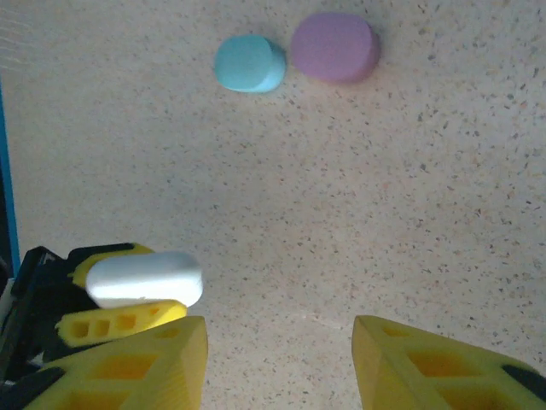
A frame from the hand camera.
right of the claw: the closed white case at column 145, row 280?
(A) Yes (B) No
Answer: B
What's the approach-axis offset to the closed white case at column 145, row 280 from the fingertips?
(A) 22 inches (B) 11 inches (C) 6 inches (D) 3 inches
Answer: D
